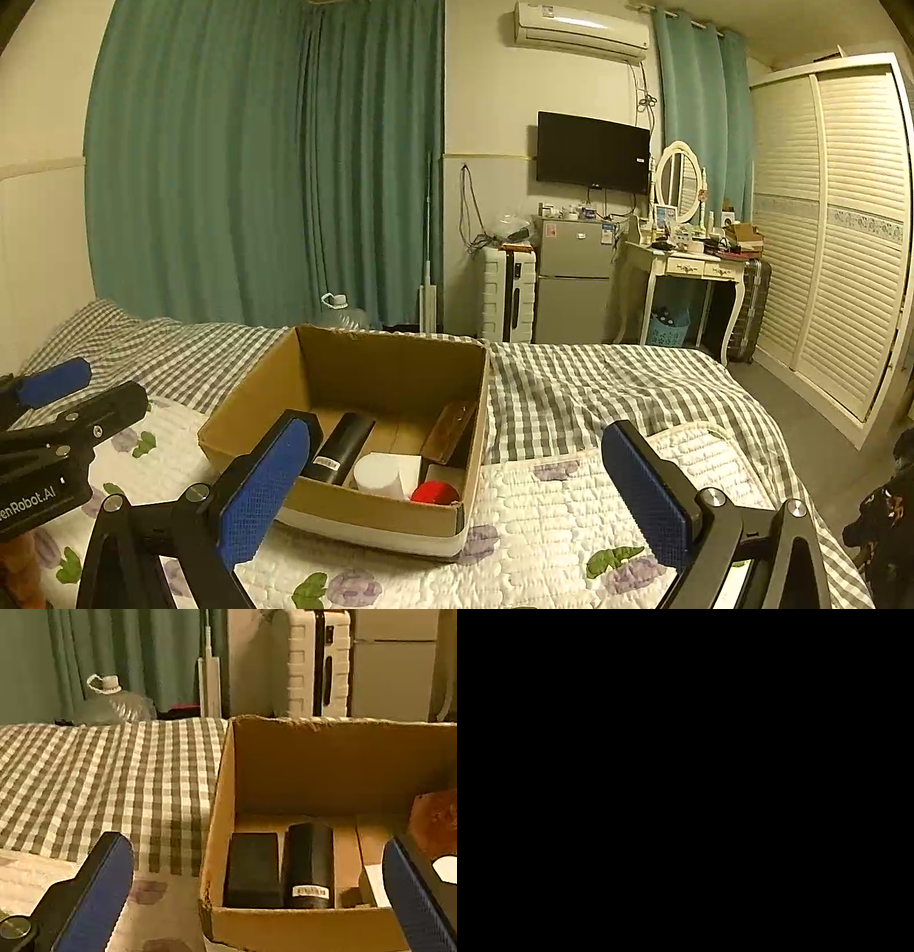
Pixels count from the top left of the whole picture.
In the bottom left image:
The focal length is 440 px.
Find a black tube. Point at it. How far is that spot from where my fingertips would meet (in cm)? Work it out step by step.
Where the fingertips would meet: pixel (254, 840), depth: about 13.1 cm
Black tube: pixel (308, 865), depth: about 33.2 cm
Forward = object depth - fingertip depth = 33.2 - 13.1 = 20.1 cm
Right of the fingertips: about 4.2 cm
Down from the fingertips: about 7.4 cm
Straight-line distance = sqrt(forward^2 + right^2 + down^2) = sqrt(20.1^2 + 4.2^2 + 7.4^2) = 21.8 cm
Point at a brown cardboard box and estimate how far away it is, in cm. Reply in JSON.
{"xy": [244, 928], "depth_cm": 22.1}
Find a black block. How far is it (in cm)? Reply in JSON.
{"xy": [253, 870], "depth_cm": 31.8}
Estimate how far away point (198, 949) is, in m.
0.295
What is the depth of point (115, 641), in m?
2.161
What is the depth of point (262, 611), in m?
2.112
